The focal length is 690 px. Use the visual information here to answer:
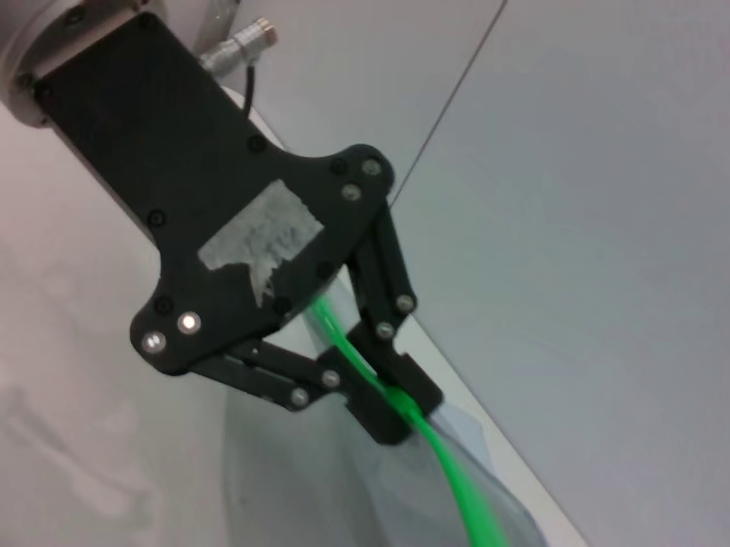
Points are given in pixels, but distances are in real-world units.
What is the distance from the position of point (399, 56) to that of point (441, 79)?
5.6 centimetres

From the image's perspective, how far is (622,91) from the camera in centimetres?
41.7

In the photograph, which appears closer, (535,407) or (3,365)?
(3,365)

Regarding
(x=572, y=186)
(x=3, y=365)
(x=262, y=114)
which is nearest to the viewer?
(x=3, y=365)

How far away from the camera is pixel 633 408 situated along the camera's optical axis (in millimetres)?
414

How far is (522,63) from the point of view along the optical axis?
18.72 inches

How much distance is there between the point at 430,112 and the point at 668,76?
0.198m

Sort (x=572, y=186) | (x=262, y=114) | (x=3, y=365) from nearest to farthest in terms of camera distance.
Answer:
(x=3, y=365), (x=572, y=186), (x=262, y=114)

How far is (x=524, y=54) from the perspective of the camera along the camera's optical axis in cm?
47.4

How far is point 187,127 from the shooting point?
182 mm

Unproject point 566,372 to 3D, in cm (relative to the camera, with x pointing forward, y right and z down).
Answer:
(45.2, 12.6, 6.3)

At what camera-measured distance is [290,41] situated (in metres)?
0.701

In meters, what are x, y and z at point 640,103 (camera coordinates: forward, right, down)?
(0.408, 0.157, -0.101)

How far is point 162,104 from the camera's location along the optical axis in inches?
7.18

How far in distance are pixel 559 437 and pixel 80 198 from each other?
13.84 inches

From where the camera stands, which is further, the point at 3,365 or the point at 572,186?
the point at 572,186

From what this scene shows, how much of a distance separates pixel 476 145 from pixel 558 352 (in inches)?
6.50

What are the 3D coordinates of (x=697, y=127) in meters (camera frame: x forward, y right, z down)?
(0.382, 0.178, -0.081)

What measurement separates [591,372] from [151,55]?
0.342 metres

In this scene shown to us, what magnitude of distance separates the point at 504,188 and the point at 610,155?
86mm

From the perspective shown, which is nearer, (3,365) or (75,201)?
(3,365)

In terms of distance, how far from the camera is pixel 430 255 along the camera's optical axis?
553 mm

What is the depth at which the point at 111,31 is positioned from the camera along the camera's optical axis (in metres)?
0.184
